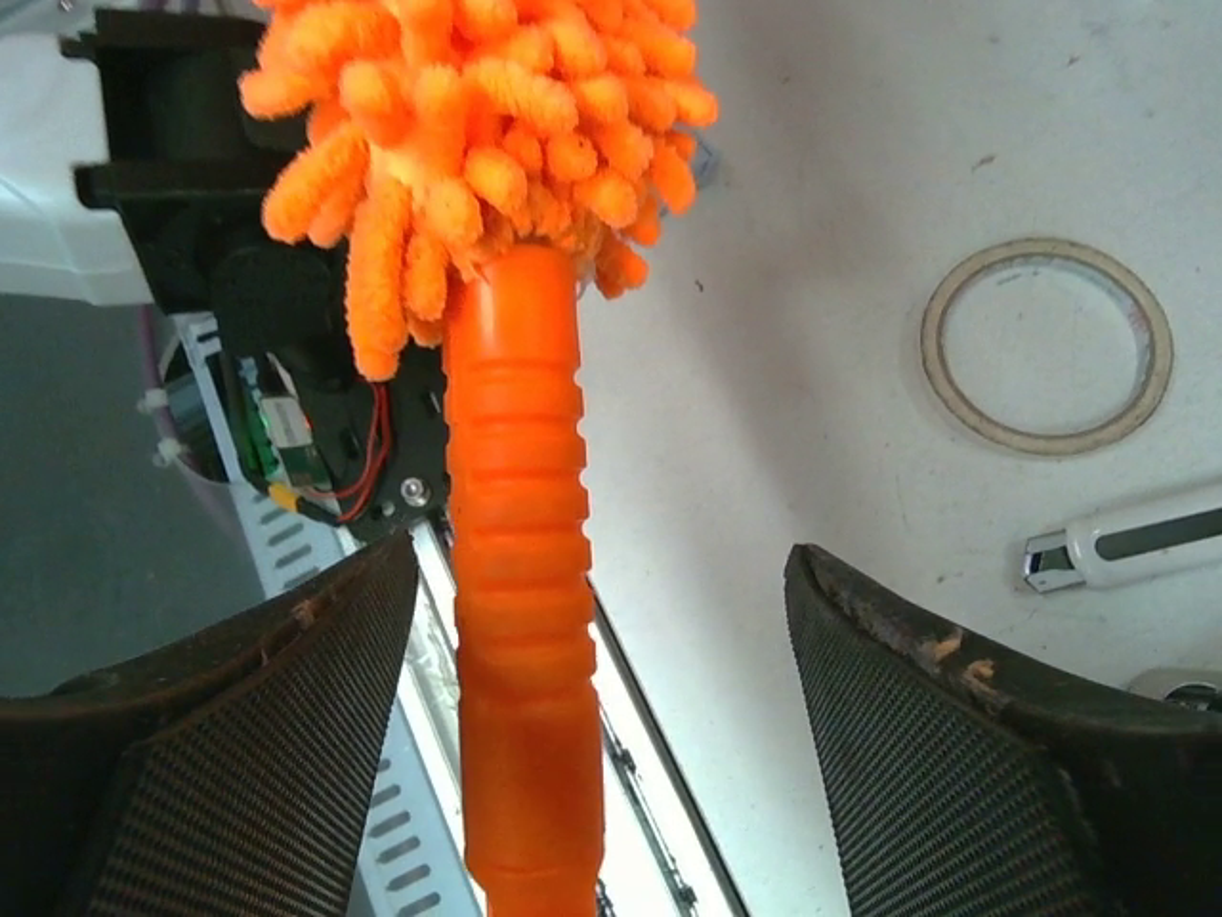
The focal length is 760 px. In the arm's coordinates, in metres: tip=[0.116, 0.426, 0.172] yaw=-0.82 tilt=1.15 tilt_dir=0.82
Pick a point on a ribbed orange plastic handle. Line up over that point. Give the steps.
Ribbed orange plastic handle: pixel (520, 507)
Going straight down, the gripper lands at: (600, 554)
Offset right in the picture ~ -0.009 m
Offset up in the picture ~ 0.004 m
Picture right, in the arm's axes = (cos(yaw), sin(yaw)) = (cos(-0.82), sin(-0.82)) = (0.682, -0.731)
Picture up, in the arm's axes = (-sin(yaw), cos(yaw)) = (0.731, 0.682)
Move = offset right * picture right + offset up * picture up = -0.009 * (0.682, -0.731) + 0.004 * (0.731, 0.682) = (-0.003, 0.009) m
New position = tip + move = (0.116, 0.426) + (-0.003, 0.009) = (0.113, 0.435) m
Distance to move = sqrt((-0.003)**2 + 0.009**2) = 0.009 m
Lined up before moving (within 0.02 m)? 0.009 < 0.02, so yes
